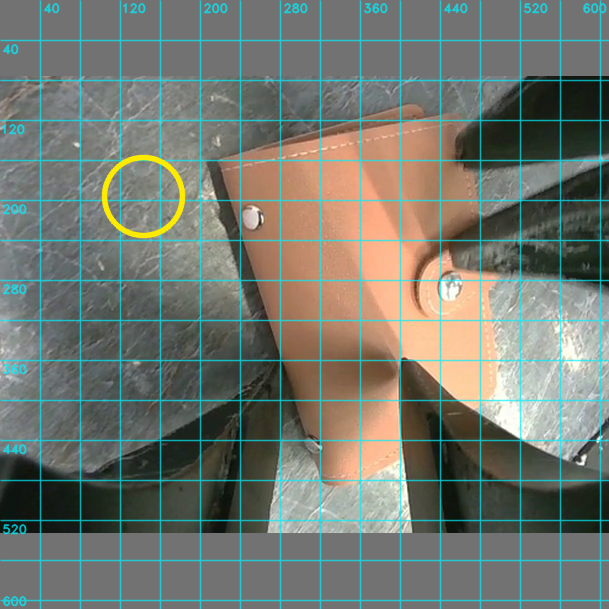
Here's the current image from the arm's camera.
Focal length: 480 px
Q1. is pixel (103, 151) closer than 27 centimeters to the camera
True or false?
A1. True

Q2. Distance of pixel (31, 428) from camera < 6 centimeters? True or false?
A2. False

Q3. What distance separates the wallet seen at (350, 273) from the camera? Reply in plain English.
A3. The depth is 13.8 centimeters.

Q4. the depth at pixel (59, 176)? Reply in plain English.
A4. Close to 11.9 centimeters.

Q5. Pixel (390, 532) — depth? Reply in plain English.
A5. It's roughly 19.0 centimeters from the lens.

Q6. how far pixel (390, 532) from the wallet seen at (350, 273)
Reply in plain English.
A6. About 11.5 centimeters, straight-line.

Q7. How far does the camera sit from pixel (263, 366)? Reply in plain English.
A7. The camera is 15.1 centimeters from pixel (263, 366).

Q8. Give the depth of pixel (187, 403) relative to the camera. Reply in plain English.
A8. Estimated at 14.3 centimeters.

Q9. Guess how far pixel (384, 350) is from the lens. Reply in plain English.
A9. 14.8 centimeters, roughly.

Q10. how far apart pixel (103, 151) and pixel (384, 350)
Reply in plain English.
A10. It comes to 9.4 centimeters.

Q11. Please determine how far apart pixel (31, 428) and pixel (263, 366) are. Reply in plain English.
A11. Straight line: 6.3 centimeters.

